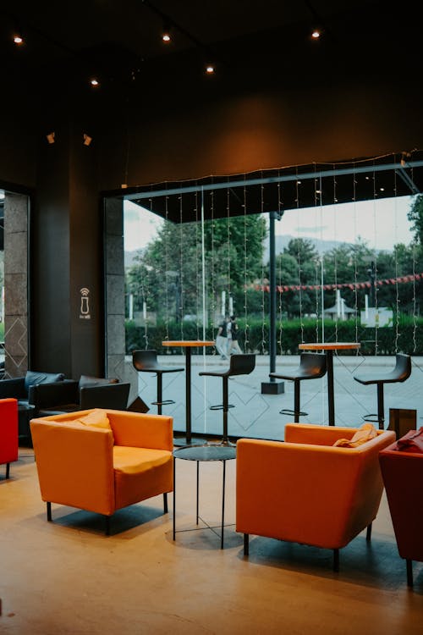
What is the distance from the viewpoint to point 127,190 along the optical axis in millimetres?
8281

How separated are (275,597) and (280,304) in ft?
14.3

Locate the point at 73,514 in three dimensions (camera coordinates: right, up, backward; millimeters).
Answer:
(-1091, -1552, -4691)

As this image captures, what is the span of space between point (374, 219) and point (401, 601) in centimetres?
444

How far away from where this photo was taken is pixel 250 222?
7.36 meters

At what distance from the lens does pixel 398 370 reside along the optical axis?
20.0 feet

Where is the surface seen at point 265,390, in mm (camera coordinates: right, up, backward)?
(668, -910, -7391)

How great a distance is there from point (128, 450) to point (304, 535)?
1793 millimetres

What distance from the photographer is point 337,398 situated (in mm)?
6922

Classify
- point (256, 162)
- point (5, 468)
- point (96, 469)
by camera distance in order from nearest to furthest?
point (96, 469), point (5, 468), point (256, 162)

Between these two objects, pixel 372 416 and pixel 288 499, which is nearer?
pixel 288 499

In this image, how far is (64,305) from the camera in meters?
8.07

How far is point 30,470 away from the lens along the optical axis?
239 inches

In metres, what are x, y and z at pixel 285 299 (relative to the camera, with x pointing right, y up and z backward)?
(0.89, 0.22, -7.16)

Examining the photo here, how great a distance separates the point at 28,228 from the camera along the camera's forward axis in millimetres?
8391

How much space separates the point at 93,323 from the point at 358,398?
380cm

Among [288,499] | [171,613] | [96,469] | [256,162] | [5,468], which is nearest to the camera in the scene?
[171,613]

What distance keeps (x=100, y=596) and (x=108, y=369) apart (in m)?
5.41

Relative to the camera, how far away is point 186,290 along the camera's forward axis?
7.79 m

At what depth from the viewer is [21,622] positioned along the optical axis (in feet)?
9.63

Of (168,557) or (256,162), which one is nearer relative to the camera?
(168,557)

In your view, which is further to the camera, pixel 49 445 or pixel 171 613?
pixel 49 445

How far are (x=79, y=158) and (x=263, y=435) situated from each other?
14.8 ft
